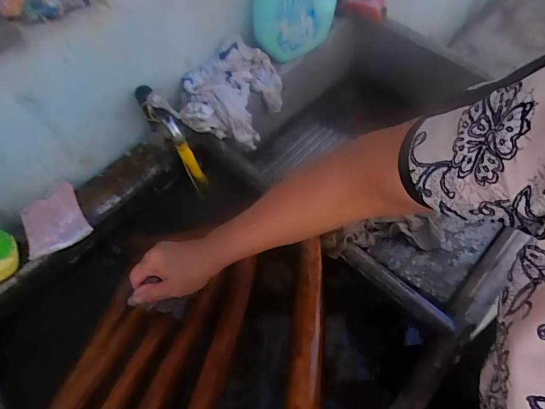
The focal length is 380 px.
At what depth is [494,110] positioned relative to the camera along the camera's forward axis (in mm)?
238

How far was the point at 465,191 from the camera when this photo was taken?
0.864 ft

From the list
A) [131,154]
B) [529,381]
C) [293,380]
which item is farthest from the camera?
[131,154]

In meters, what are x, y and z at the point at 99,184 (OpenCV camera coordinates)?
(-0.290, -0.034, 0.638)

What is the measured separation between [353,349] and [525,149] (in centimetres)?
46.5

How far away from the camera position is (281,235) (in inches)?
16.67

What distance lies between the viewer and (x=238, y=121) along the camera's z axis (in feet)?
2.263

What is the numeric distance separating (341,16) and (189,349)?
28.00 inches

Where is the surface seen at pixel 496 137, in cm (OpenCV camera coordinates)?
(13.4, -4.0, 22.7)

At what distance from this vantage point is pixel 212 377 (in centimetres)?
37.3

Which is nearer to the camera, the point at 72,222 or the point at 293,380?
the point at 293,380

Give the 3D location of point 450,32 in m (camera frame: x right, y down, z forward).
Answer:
(0.663, -0.640, 1.422)

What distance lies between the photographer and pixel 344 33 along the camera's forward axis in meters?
0.796

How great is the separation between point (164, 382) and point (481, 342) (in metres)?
0.496

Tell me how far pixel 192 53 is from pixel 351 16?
349mm

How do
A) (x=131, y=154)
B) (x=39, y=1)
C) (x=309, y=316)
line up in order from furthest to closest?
(x=131, y=154) > (x=39, y=1) > (x=309, y=316)

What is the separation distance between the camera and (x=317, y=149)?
2.834 ft

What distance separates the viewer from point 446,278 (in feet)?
1.946

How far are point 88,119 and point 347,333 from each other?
55.3 centimetres

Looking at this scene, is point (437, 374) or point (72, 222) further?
point (72, 222)

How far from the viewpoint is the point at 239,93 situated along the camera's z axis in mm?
720

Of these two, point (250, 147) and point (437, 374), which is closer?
point (437, 374)

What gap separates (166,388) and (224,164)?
0.390 metres
